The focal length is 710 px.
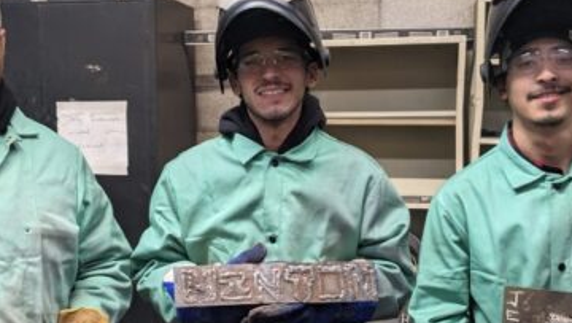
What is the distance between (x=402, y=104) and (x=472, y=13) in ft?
1.56

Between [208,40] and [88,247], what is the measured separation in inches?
73.7

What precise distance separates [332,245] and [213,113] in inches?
73.7

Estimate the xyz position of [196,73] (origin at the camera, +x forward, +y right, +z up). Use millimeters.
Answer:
(3268, -414, 402)

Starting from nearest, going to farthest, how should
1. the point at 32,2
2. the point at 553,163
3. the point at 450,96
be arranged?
the point at 553,163
the point at 32,2
the point at 450,96

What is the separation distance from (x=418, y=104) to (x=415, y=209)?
0.46 meters

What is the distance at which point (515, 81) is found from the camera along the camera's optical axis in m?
1.39

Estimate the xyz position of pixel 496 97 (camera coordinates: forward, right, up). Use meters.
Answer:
(3.13, 0.91, 0.27)

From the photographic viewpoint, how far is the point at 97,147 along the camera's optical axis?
104 inches

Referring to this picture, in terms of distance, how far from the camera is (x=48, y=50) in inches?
103

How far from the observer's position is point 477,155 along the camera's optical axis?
9.55 feet

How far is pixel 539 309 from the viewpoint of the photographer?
1254 millimetres

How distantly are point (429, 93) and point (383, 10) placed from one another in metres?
0.41

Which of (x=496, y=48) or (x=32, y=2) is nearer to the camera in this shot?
(x=496, y=48)

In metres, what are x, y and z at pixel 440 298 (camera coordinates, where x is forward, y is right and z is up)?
(1.40, 0.30, -0.27)

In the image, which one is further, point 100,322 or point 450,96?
point 450,96

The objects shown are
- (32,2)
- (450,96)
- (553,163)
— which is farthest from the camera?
(450,96)

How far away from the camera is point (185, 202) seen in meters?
1.57

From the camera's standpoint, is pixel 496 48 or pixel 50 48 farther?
pixel 50 48

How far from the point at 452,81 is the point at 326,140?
168cm

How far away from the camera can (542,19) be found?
4.59 feet

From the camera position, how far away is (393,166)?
325 centimetres

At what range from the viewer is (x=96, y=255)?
152 cm
